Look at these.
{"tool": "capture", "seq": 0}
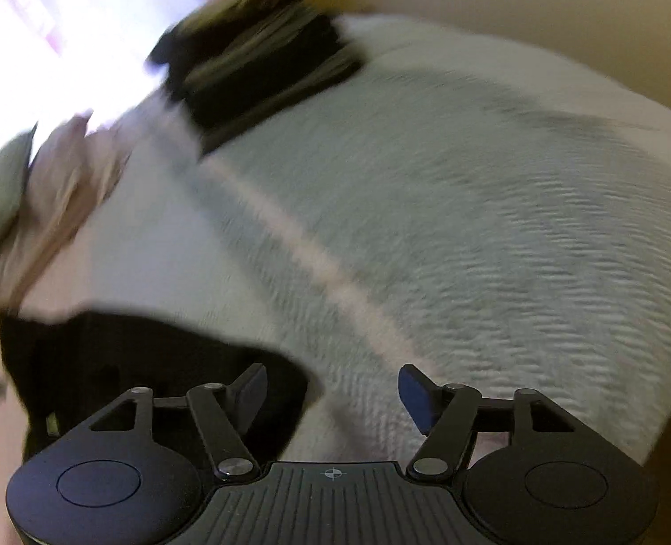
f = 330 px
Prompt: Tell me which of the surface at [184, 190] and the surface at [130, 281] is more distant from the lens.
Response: The surface at [184, 190]

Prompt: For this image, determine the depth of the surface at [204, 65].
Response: Around 417 mm

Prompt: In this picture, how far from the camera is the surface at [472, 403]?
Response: Around 82 mm

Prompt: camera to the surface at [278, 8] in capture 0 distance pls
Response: Around 418 mm

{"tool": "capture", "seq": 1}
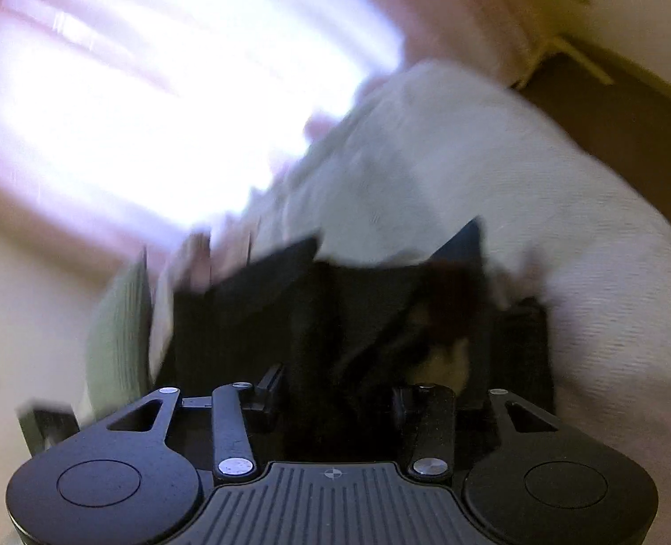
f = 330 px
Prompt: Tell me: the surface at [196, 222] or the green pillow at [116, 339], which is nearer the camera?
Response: The green pillow at [116, 339]

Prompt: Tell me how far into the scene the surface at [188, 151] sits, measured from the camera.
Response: Around 1253 mm

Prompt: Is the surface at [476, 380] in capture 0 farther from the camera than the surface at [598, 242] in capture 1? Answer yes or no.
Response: No

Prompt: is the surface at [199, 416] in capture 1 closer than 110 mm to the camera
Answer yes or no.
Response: Yes

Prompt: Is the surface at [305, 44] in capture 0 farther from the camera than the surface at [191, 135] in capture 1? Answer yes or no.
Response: No

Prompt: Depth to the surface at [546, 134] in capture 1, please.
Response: Around 303 mm

